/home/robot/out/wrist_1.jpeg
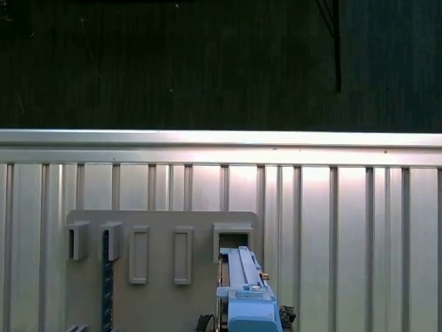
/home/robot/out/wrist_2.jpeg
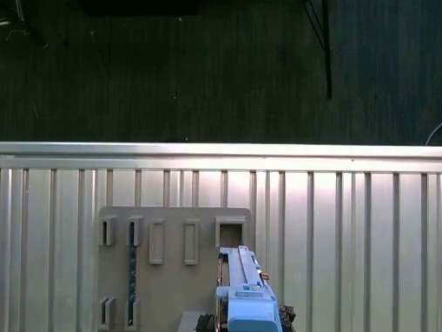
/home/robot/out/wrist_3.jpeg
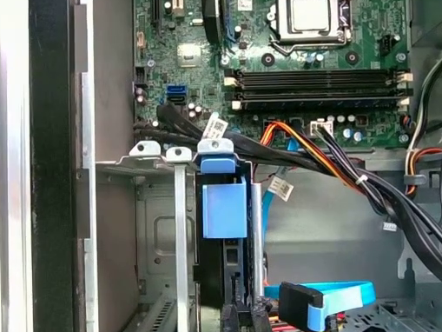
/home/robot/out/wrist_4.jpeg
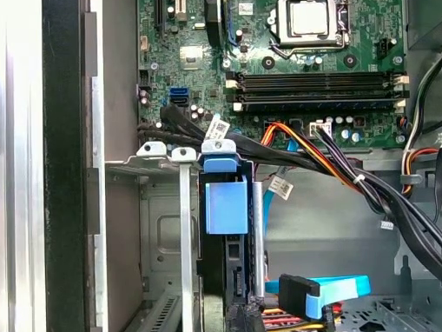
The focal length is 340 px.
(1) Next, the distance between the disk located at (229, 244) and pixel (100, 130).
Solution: Approx. 8.5 centimeters
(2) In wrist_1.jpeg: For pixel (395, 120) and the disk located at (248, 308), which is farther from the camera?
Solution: Pixel (395, 120)
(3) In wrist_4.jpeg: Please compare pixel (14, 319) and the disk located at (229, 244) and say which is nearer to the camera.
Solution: The disk located at (229, 244)
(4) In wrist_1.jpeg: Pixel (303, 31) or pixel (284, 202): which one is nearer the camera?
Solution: Pixel (284, 202)
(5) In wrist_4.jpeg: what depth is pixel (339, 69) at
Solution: Approx. 31.8 centimeters
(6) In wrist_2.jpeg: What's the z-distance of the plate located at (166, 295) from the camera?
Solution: Approx. 45.3 centimeters
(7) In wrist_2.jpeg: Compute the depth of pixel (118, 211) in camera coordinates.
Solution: Approx. 46.5 centimeters
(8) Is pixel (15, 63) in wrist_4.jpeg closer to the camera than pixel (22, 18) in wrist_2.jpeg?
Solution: Yes
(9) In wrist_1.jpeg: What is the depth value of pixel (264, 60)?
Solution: Approx. 122.7 centimeters
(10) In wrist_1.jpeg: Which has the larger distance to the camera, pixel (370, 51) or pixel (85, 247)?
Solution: Pixel (370, 51)
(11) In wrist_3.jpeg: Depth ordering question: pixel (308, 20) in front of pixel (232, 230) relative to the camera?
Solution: No
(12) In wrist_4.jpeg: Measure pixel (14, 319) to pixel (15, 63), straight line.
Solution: Approx. 25.4 centimeters
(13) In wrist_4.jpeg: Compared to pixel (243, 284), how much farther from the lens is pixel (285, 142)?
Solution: Approx. 12.6 centimeters
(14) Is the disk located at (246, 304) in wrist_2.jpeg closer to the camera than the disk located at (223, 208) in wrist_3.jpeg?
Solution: Yes
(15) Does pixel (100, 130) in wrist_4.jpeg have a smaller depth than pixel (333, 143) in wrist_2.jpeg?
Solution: Yes
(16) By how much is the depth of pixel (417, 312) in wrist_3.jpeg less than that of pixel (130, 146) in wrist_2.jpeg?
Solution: 18.6 centimeters
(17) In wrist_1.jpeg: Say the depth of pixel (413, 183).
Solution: Approx. 37.4 centimeters
